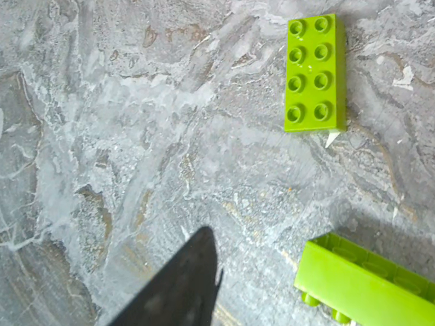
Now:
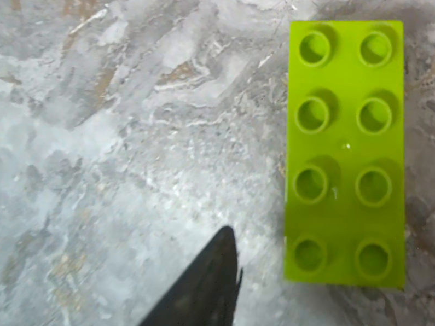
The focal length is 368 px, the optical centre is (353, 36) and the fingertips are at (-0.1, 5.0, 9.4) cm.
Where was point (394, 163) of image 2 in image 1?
[330, 72]
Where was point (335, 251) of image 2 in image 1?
[304, 111]
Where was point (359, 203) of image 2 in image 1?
[315, 89]
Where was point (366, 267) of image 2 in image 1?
[318, 116]
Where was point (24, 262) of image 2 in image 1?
[169, 159]
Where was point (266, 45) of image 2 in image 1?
[282, 40]
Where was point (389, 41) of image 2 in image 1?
[327, 20]
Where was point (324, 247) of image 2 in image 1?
[299, 110]
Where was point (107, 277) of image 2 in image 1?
[207, 161]
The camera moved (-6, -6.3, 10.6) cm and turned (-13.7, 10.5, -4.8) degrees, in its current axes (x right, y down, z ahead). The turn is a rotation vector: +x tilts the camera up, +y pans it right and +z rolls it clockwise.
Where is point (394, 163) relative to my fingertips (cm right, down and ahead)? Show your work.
Same point in image 1: (330, 72)
Lens distortion: small
Without the rotation = (330, 72) rotated by (13.7, -10.5, 4.8) degrees = (261, -22)
Shift in y = -22 - 163 = -185 px
Pixels from centre = -22 - 36 = -58 px
Depth = (focal length × move down - pixels from centre × move ahead) / shift = (368 × (-6.3) - (-58) × 10.6) / (-185) = (-2318.4 - (-614.8)) / (-185) = -1703.6 / (-185) = 9.2 cm
Right of the camera ≈ 1.0 cm
Down from the camera ≈ 3.0 cm
Offset = (right, down, depth) - fingertips = (1.0, 3.0, 9.2) - (-0.1, 5.0, 9.4) = (1.1, -2.0, -0.2) cm
Would the fingertips close on that exact spot? no
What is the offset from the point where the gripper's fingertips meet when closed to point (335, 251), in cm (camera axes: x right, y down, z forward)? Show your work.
Same point in image 1: (304, 111)
Lens distortion: small
Without the rotation = (304, 111) rotated by (13.7, -10.5, 4.8) degrees = (232, 16)
Shift in y = 16 - 251 = -235 px
Pixels from centre = 16 - 36 = -20 px
Depth = (focal length × move down - pixels from centre × move ahead) / shift = (368 × (-6.3) - (-20) × 10.6) / (-235) = (-2318.4 - (-212)) / (-235) = -2106.4 / (-235) = 9.0 cm
Right of the camera ≈ -0.4 cm
Down from the camera ≈ 4.9 cm
Offset = (right, down, depth) - fingertips = (-0.4, 4.9, 9.0) - (-0.1, 5.0, 9.4) = (-0.3, -0.1, -0.4) cm
Would the fingertips close on that exact spot? yes
